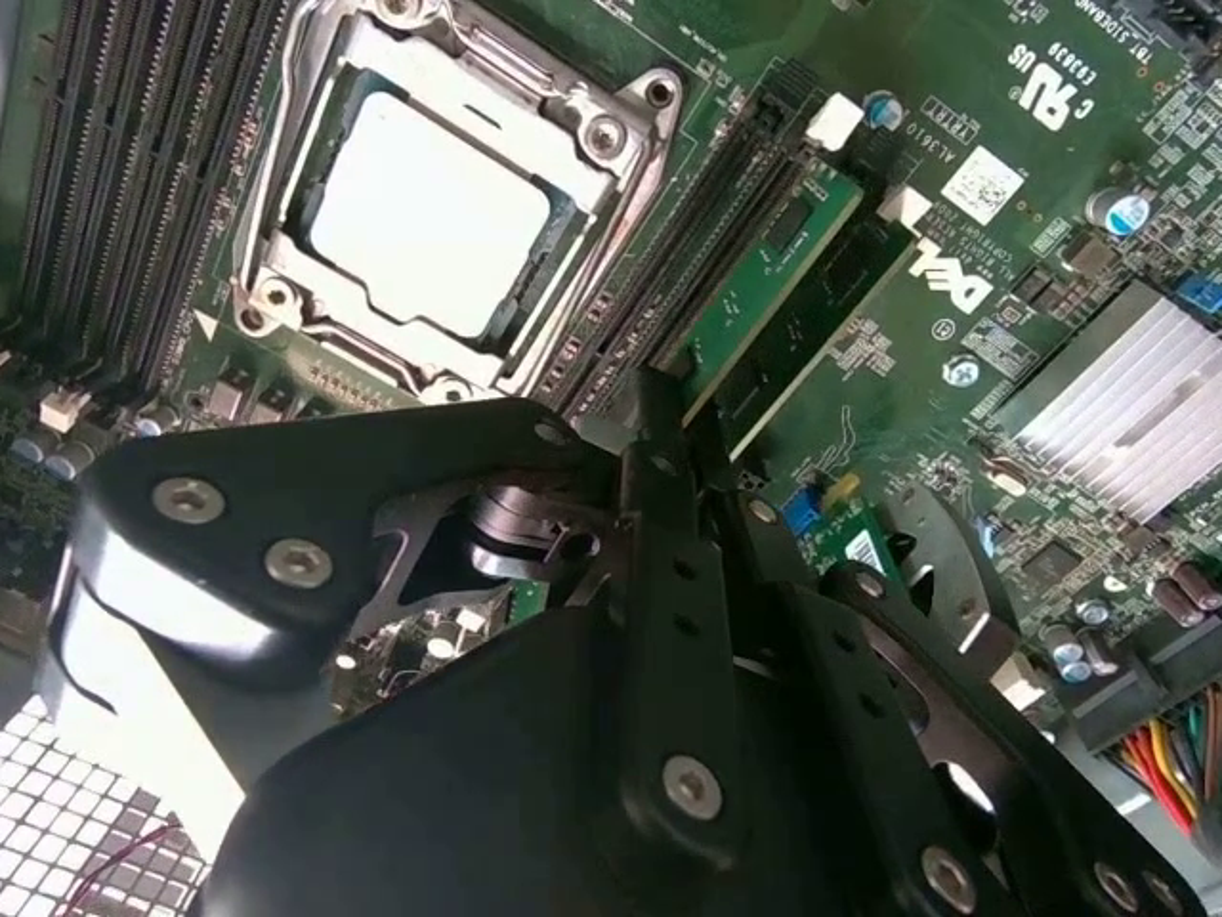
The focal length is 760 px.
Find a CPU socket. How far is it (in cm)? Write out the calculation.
Position in the image: (451, 186)
Endpoints: (270, 144), (613, 257)
Span in the image = √((613 − 270)² + (257 − 144)²) = 361 px
Physical span ≈ 7.7 cm
Depth = focal length × physical span ÷ span in the image = 760 × 7.7 ÷ 361 = 16.2 cm
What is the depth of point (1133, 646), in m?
0.212
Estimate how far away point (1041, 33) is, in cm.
14.3
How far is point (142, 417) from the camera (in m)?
0.192
